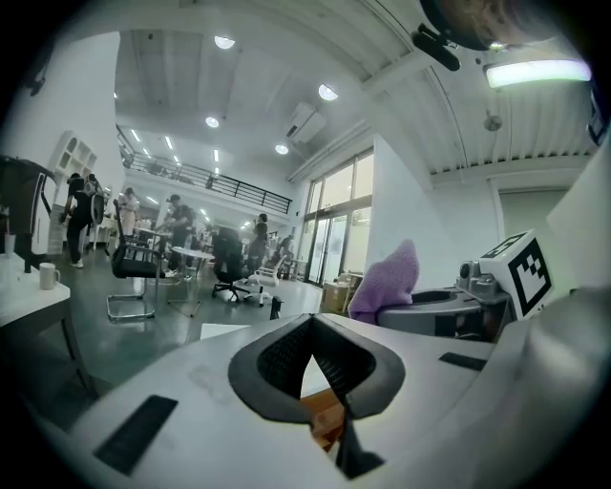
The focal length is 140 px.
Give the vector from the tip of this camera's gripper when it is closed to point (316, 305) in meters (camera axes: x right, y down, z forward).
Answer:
(0.133, 1.147, 2.549)

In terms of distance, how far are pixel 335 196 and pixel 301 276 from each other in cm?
299.8

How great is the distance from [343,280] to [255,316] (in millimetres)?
1844

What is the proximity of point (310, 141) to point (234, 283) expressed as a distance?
4.847 m

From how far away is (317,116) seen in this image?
3.295 metres

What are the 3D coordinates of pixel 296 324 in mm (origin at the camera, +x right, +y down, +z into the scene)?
(-9, 56, 92)

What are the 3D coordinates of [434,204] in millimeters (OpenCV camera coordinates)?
(2085, -640, 1897)

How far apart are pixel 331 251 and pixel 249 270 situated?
2663mm

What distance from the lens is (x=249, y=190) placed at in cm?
532.0

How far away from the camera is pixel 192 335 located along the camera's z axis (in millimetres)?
916

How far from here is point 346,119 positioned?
325.3 cm

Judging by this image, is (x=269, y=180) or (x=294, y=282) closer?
(x=294, y=282)

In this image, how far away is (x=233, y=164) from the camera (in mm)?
4802

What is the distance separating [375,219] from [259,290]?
8.782 feet

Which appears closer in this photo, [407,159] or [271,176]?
[407,159]

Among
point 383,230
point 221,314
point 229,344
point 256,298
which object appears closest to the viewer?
point 229,344

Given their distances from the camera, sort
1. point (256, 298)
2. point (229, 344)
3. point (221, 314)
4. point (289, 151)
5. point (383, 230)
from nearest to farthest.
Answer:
point (229, 344)
point (221, 314)
point (256, 298)
point (383, 230)
point (289, 151)

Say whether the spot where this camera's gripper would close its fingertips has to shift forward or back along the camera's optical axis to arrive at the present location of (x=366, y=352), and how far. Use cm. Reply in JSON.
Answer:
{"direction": "back", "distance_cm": 5.3}

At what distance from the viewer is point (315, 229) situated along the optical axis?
5056mm

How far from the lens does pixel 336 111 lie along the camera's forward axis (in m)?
3.063

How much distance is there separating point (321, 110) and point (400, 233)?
3.819 metres

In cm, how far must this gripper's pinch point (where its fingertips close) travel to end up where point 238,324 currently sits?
171.1

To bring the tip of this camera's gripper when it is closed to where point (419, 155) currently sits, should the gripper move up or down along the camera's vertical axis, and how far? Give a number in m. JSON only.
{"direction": "up", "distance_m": 1.319}

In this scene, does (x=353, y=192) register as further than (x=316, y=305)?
Yes

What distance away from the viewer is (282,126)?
3.785 meters

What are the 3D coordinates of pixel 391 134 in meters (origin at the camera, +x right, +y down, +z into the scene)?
(0.955, -1.264, 1.288)

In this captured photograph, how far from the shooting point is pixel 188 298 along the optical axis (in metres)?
1.538
